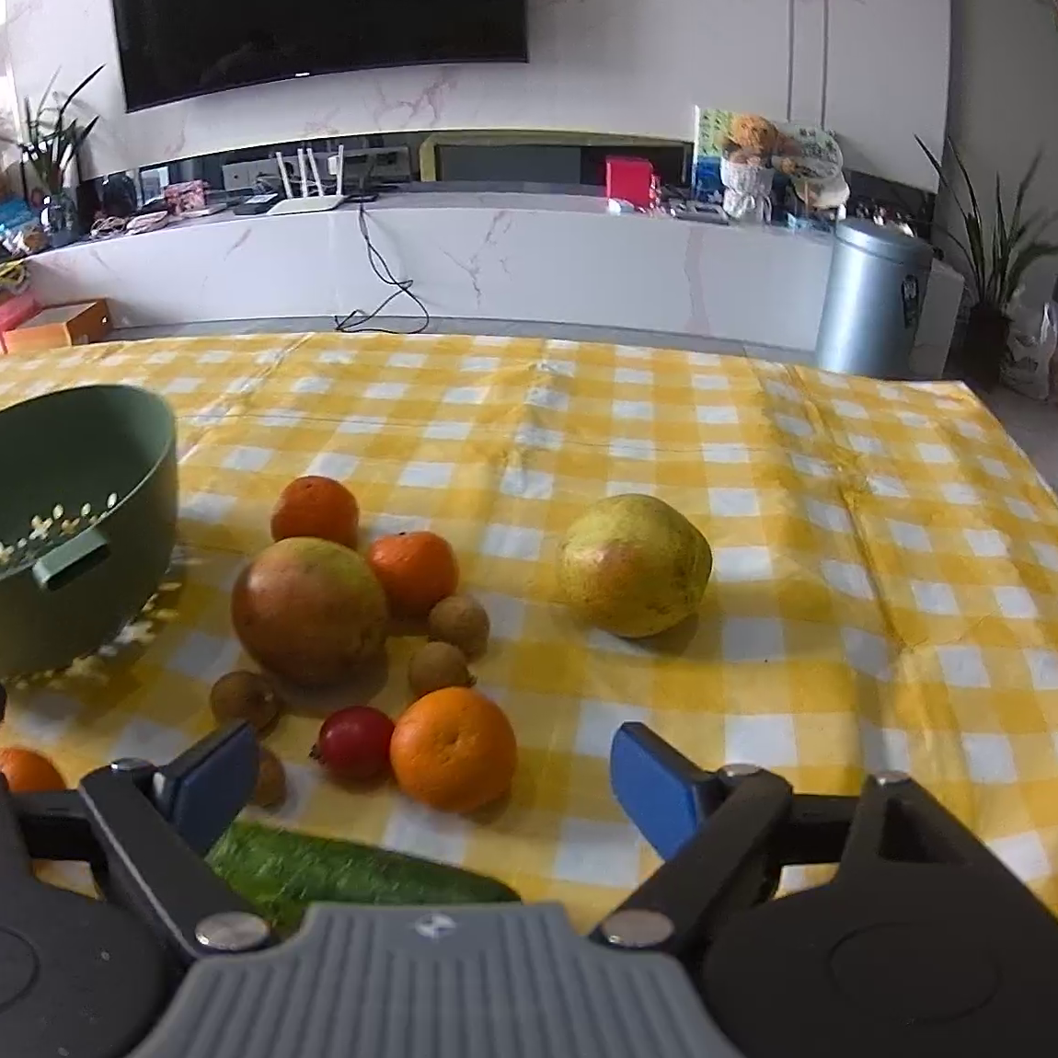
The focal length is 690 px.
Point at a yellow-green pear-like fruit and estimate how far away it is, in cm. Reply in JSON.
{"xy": [634, 562], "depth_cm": 27.9}
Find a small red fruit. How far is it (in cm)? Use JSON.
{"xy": [355, 744], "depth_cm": 25.5}
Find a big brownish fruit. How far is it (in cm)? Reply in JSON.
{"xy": [310, 610], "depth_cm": 27.0}
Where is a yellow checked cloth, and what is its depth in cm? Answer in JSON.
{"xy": [862, 593], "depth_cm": 32.0}
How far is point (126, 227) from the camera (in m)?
1.835
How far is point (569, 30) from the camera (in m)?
1.384
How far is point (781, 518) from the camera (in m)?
0.361
